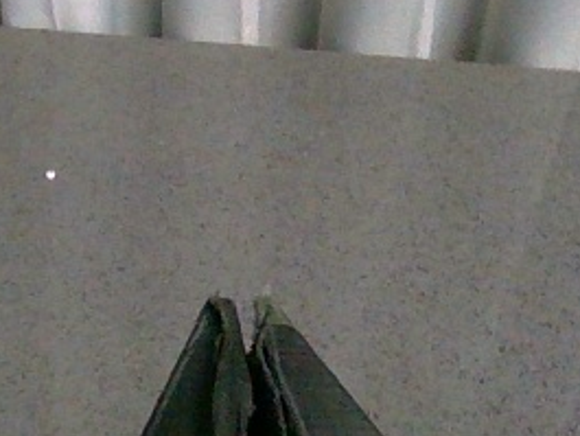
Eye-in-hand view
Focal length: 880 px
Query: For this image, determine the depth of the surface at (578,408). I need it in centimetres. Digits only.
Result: 42.6
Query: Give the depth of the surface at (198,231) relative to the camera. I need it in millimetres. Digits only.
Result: 501
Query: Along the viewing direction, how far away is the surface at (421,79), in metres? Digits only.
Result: 0.693
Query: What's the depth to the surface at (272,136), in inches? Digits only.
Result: 23.6
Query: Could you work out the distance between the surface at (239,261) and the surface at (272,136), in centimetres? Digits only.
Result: 14.2
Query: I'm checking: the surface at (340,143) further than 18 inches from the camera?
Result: Yes.
